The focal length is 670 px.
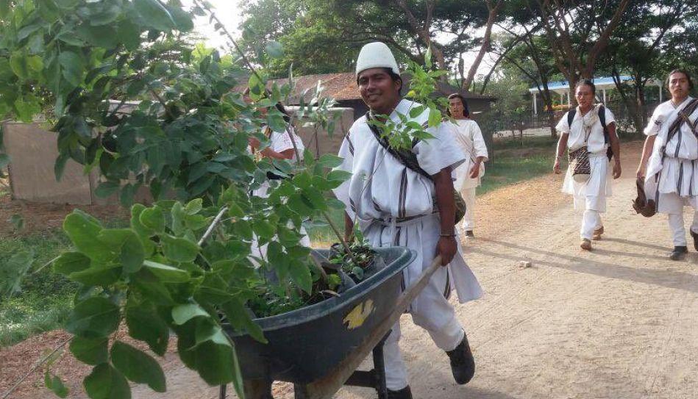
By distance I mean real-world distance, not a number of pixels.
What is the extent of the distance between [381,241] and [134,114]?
1.87 metres

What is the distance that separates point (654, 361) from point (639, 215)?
5608 mm

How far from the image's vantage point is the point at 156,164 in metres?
2.08

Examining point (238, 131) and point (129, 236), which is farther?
point (238, 131)

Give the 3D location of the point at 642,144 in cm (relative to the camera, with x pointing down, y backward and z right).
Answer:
(-205, -2476, 1089)

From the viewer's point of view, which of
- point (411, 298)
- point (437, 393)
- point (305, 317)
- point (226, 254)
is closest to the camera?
point (226, 254)

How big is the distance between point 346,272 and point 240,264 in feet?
3.99

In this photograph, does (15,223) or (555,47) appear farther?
(555,47)

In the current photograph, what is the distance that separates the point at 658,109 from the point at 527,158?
14.9m

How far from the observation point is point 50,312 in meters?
5.63

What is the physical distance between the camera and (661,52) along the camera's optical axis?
3163 centimetres

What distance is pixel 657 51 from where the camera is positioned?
3127 centimetres

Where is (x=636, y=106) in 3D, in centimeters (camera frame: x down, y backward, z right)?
(-427, -3049, 1314)

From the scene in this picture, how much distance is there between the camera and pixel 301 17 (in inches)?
1061

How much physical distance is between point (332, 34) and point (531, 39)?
32.3ft

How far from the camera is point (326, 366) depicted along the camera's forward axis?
238 centimetres

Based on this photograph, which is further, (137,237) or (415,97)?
(415,97)

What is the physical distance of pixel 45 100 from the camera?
2257 millimetres

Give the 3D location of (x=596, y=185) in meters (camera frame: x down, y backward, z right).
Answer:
(-0.16, -7.48, 2.77)

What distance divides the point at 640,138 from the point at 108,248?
29.2m

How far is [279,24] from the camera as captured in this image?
41865mm

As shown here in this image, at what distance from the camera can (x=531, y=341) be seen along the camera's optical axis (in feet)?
15.3

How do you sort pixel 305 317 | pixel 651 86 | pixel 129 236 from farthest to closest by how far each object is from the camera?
pixel 651 86 → pixel 305 317 → pixel 129 236
